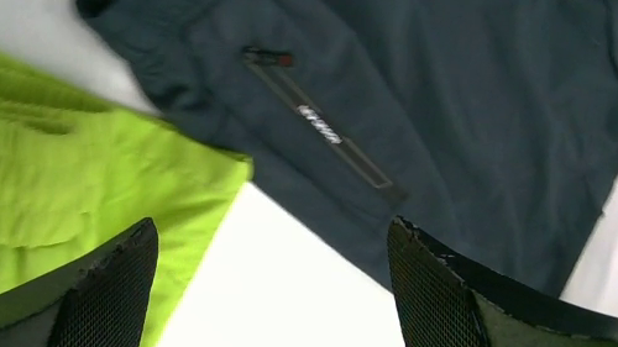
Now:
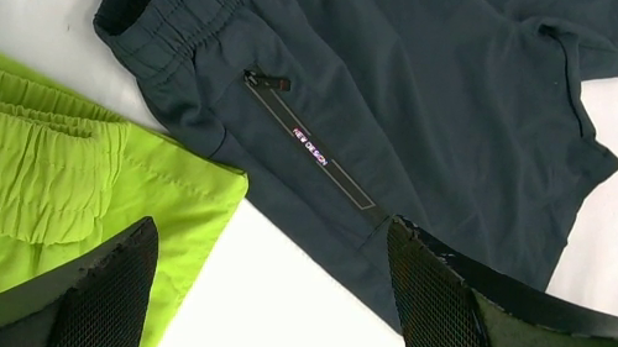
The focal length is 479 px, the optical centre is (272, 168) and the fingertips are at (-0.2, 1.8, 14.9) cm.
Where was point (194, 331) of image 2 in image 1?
[199, 320]
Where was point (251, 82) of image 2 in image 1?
[250, 59]
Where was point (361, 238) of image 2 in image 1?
[377, 219]
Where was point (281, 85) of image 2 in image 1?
[282, 61]
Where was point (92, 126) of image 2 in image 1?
[75, 118]
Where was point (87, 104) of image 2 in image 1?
[71, 92]
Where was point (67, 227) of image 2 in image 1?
[51, 229]
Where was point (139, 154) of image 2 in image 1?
[131, 143]
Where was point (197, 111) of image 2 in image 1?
[192, 93]
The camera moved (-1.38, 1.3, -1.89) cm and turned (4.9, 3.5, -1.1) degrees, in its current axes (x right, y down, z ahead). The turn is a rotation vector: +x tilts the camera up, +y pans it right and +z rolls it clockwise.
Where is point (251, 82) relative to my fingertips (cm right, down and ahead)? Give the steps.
Match in image 1: (250, 59)
Lens distortion: small
Without the rotation = (250, 59) rotated by (-4.9, -3.5, 1.1) degrees = (223, 100)
Disparity in x = 223 - 251 = -28 px
Pixels from centre = 223 - 272 = -49 px
Depth = (focal length * move right - pixels from centre * move ahead) / disparity = (479 * (-1.38) - (-49) * (-1.89)) / (-28) = (-661.02 - 92.61) / (-28) = -753.63 / (-28) = 26.9 cm
Right of the camera = (x - centre x) * depth / focal length = (251 - 272) * 26.9 / 479 = -1.2 cm
Down from the camera = (y - centre y) * depth / focal length = (82 - 168) * 26.9 / 479 = -4.8 cm
Offset = (right, down, depth) - fingertips = (-1.2, -4.8, 26.9) - (-0.2, 1.8, 14.9) = (-1.0, -6.6, 12.0) cm
Is that point where the fingertips would close? no
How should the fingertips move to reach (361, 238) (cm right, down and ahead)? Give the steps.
Match in image 1: (377, 219)
Lens distortion: small
Without the rotation = (377, 219) rotated by (-4.9, -3.5, 1.1) degrees = (346, 262)
Disparity in y = 262 - 238 = 24 px
Pixels from centre = 262 - 168 = 94 px
Depth = (focal length * move down - pixels from centre * move ahead) / disparity = (479 * 1.3 - 94 * (-1.89)) / 24 = (622.7 - (-177.66)) / 24 = 800.36 / 24 = 33.3 cm
Right of the camera = (x - centre x) * depth / focal length = (361 - 272) * 33.3 / 479 = 6.2 cm
Down from the camera = (y - centre y) * depth / focal length = (238 - 168) * 33.3 / 479 = 4.9 cm
Offset = (right, down, depth) - fingertips = (6.2, 4.9, 33.3) - (-0.2, 1.8, 14.9) = (6.4, 3.1, 18.4) cm
Is that point where the fingertips would close? no
